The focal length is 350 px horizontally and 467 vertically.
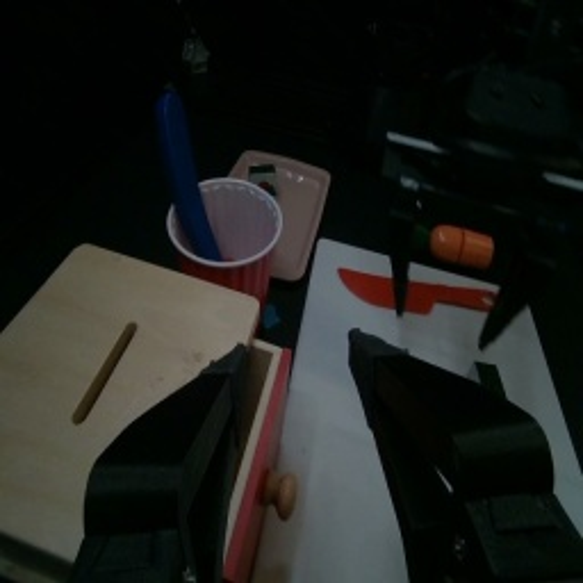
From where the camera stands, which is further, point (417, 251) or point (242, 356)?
point (417, 251)

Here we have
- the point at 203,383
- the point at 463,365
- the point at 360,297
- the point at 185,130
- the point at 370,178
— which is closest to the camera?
the point at 203,383

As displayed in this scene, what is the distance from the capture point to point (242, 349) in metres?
0.135

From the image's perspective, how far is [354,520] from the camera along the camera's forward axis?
266 mm

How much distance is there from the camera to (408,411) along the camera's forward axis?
0.307 ft

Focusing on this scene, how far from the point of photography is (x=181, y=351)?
0.699 feet

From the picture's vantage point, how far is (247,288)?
0.287 m

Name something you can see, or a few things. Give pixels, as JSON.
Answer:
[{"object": "red knife", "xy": [392, 285]}]

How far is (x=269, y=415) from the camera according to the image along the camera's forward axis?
8.33 inches

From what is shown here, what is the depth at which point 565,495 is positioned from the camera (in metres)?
0.290

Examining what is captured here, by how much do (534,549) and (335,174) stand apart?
1.757ft

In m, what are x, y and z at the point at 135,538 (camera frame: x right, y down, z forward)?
(-0.031, 0.036, 0.069)

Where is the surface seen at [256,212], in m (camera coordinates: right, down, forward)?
(-0.034, -0.060, 0.334)

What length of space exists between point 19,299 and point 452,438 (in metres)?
0.436

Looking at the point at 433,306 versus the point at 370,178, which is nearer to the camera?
the point at 433,306

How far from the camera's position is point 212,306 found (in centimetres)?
23.6

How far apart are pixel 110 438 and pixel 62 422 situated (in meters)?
0.027

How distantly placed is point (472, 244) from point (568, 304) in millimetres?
129
